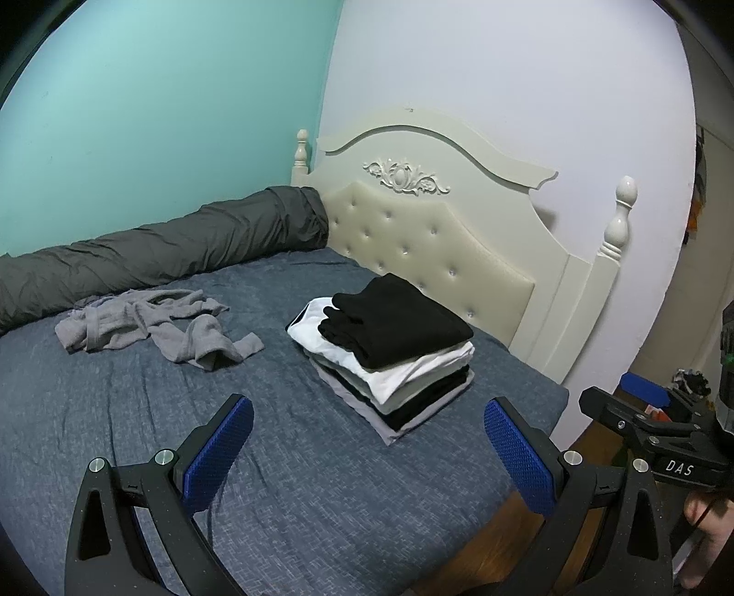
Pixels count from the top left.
<question>Please identify which of the headboard at pixel (x=421, y=199) and the dark duvet at pixel (x=317, y=508) is nearest the camera.</question>
<answer>The dark duvet.</answer>
<question>Give me the width of the black garment at pixel (x=388, y=323), please. Report lengths in cm.</question>
<answer>23.3 centimetres.</answer>
<question>Distance of the black garment at pixel (x=388, y=323) from the lens (cm)?</question>
<answer>47.9 centimetres.</answer>
